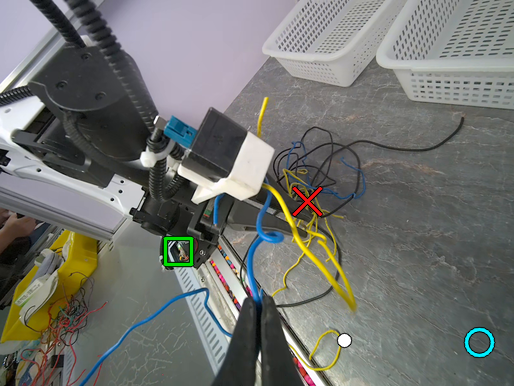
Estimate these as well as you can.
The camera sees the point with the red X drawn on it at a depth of 40 cm.
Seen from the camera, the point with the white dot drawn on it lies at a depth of 28 cm.
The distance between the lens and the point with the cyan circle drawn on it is 22 cm.
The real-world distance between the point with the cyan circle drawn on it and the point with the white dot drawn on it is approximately 13 cm.
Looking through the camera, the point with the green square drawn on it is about 53 cm away.
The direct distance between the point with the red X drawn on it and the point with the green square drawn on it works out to 33 cm.
